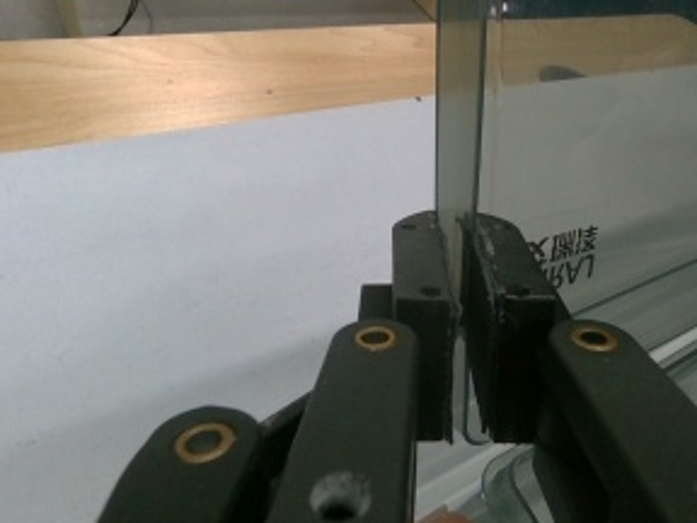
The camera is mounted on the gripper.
From the viewpoint of this photo, point (676, 117) is 0.144 m away.
The depth of the lid at pixel (659, 156) is 0.146 m.
Point (507, 156) appears at a camera distance of 0.115 m.
The distance between the camera and point (676, 78) comes out to 0.139 m.
Ranking point (318, 134) and point (73, 347) by depth, the farther comes out as point (318, 134).
The scene depth at point (3, 269) is 0.160 m.
